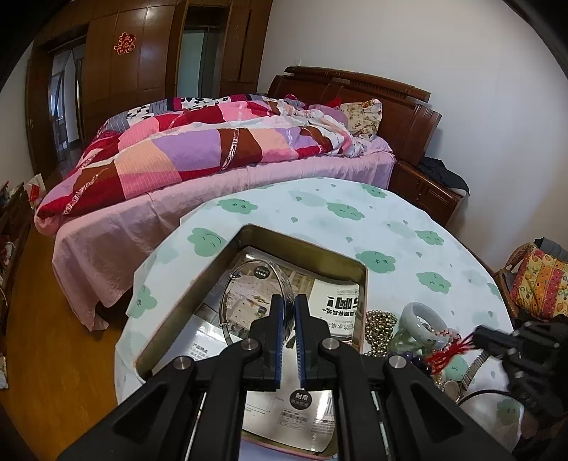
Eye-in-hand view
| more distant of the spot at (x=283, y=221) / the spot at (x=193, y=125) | the spot at (x=193, y=125) |
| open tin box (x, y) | (x=362, y=283) |
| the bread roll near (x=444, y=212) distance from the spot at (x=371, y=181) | bread roll not visible |
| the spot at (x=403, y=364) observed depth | 0.062 meters |
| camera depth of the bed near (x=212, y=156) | 0.721 meters |
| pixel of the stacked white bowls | not in frame |
